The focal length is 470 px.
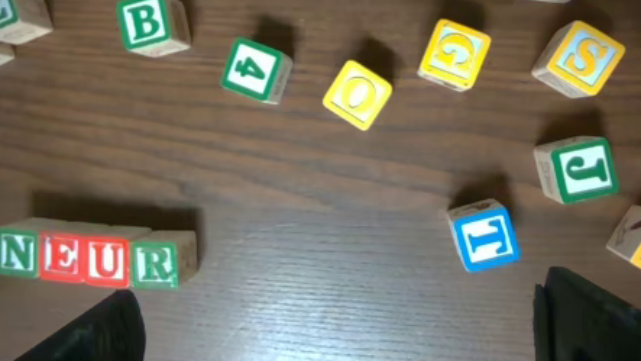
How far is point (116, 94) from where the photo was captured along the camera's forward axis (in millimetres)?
310

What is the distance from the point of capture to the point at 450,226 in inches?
11.29

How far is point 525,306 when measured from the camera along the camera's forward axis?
0.940 ft

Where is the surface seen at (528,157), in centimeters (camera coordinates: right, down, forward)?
(12.4, -1.4, 27.6)

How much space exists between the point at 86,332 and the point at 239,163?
0.23 metres

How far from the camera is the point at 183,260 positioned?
29.4 cm

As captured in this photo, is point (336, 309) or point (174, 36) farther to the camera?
point (336, 309)

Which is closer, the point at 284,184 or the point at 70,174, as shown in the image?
the point at 284,184

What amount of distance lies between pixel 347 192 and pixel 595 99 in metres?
0.15

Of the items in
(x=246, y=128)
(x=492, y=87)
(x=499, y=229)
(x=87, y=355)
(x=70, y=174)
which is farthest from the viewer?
(x=70, y=174)

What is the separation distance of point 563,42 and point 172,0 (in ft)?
0.73

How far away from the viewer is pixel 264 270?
30.9 cm

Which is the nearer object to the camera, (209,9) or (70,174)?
(209,9)

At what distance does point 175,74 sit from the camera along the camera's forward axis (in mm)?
302

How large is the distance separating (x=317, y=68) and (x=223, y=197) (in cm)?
10.2

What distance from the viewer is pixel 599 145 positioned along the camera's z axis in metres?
0.24

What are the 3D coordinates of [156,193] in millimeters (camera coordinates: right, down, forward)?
(-108, 8, 314)

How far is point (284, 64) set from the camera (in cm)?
27.0

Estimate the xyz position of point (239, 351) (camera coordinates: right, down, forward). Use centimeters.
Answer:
(-5.3, 11.2, 31.8)

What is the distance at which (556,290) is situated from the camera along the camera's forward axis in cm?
9.1

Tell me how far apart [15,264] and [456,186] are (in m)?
0.28

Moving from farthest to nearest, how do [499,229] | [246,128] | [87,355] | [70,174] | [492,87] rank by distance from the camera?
[70,174] → [246,128] → [492,87] → [499,229] → [87,355]

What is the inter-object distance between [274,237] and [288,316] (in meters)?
0.05
